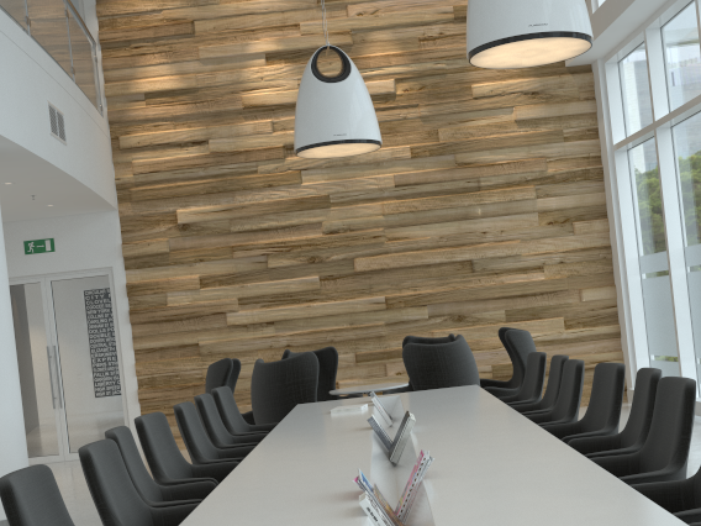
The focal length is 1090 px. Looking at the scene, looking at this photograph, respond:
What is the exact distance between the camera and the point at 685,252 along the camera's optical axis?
11.8 meters

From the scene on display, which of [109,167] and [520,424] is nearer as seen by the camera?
[520,424]

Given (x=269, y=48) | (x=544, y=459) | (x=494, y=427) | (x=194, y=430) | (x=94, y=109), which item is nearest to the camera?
(x=544, y=459)

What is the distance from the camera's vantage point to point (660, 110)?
39.0ft

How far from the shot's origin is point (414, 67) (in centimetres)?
1393

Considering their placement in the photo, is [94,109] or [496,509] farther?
[94,109]

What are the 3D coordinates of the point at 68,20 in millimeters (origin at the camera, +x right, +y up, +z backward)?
(-3019, 2596, -12162)

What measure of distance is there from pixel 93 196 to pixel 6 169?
2376 mm

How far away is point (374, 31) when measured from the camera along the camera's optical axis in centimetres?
1400

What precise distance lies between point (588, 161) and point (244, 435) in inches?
282

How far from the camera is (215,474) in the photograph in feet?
21.0

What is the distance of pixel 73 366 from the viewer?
14172 mm

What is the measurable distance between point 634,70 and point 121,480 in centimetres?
975

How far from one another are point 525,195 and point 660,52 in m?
2.62

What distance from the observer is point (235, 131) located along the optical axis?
14.0 meters

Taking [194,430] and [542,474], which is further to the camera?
[194,430]

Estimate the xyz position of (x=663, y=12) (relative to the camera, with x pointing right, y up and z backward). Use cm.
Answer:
(325, 259, -1132)

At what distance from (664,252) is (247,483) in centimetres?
888

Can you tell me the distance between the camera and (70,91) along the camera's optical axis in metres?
11.6

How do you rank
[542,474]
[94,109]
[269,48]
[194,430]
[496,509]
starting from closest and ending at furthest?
1. [496,509]
2. [542,474]
3. [194,430]
4. [94,109]
5. [269,48]

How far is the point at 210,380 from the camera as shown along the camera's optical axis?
10.8 m

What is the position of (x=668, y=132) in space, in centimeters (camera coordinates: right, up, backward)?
(348, 143, -1188)

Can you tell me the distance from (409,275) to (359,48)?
9.62 ft
